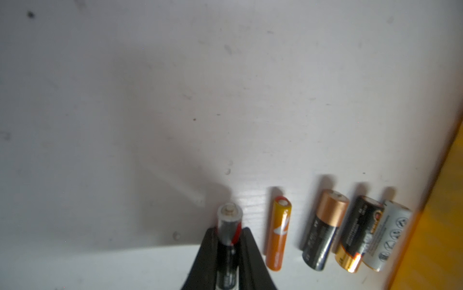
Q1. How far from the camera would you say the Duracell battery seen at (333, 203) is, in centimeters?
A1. It's 9.7 cm away.

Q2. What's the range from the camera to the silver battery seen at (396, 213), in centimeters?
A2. The camera is 11.3 cm from the silver battery seen at (396, 213).

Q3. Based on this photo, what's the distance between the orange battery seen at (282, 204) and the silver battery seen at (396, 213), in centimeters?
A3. Roughly 8.9 cm in a straight line.

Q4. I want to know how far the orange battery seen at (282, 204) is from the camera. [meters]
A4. Estimated at 0.094 m.

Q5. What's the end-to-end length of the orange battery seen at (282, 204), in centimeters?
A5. 4.6 cm, roughly.

